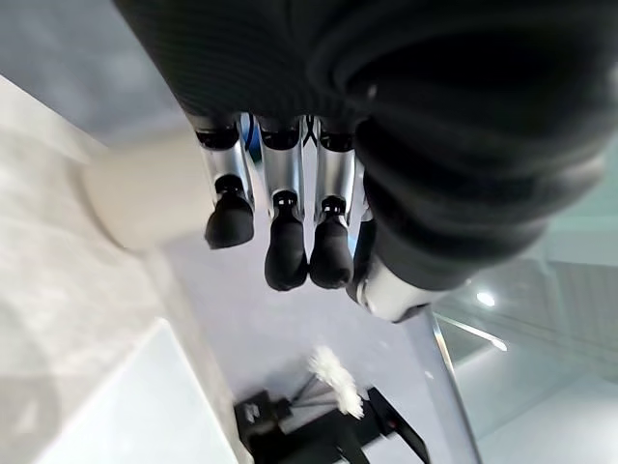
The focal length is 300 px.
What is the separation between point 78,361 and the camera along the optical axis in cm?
14.0

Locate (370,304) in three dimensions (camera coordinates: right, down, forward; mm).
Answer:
(23, 24, 129)

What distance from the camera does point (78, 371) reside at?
0.137 metres

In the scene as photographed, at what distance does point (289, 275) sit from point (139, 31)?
0.093 metres

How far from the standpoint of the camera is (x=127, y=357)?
0.628 feet

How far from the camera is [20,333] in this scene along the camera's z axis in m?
0.113

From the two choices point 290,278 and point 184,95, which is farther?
point 290,278

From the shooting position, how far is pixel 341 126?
0.367 feet

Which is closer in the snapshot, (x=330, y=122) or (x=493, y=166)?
(x=493, y=166)

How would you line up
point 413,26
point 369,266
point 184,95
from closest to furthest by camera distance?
point 413,26
point 184,95
point 369,266

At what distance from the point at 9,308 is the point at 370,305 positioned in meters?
0.142

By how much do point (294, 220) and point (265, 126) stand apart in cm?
4.6

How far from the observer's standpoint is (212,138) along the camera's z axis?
0.119m

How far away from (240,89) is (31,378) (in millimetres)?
125

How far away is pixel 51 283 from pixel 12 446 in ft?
0.243

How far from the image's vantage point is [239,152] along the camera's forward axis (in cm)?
12.9

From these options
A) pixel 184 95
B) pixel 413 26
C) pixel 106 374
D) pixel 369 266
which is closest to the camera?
pixel 413 26

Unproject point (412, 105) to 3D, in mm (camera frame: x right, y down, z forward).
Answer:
(17, -25, 53)

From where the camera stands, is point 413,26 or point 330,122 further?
point 330,122

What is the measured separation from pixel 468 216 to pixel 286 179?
99 mm

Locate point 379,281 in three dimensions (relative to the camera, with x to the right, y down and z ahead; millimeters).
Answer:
(23, 12, 108)

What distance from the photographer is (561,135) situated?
0.047 meters

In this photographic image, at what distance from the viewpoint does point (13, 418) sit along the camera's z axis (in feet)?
0.325
